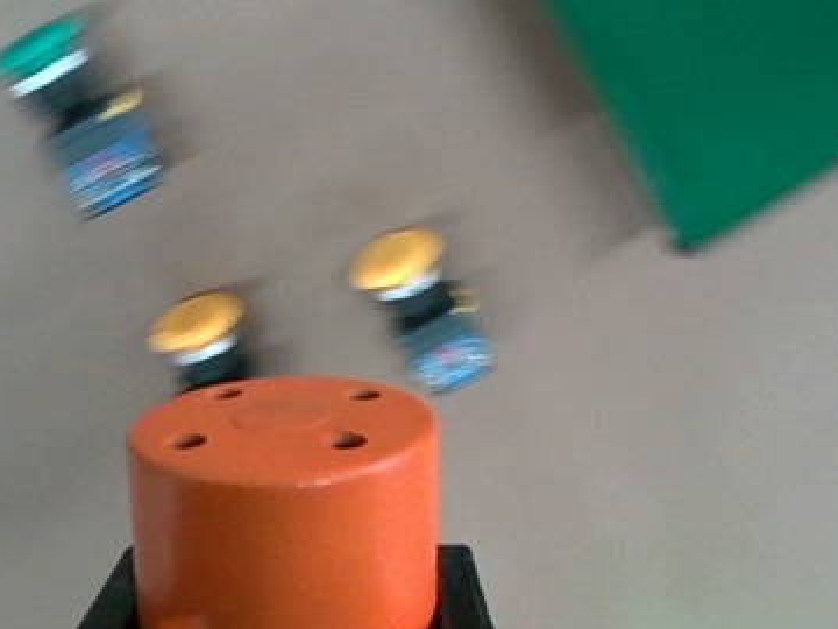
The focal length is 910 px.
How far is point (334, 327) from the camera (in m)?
0.46
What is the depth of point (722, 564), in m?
0.55
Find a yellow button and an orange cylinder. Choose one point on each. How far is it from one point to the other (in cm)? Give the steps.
Yellow button: at (399, 255), depth ≈ 41.8 cm
Orange cylinder: at (285, 492), depth ≈ 11.1 cm
Difference in the image plane ≈ 4.0 cm
Depth difference = 41.8 - 11.1 = 30.7 cm
Straight-line distance = sqrt(difference in the image plane^2 + depth difference^2) = sqrt(4.0^2 + 30.7^2) = 31.0 cm
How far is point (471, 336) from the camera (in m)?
0.43
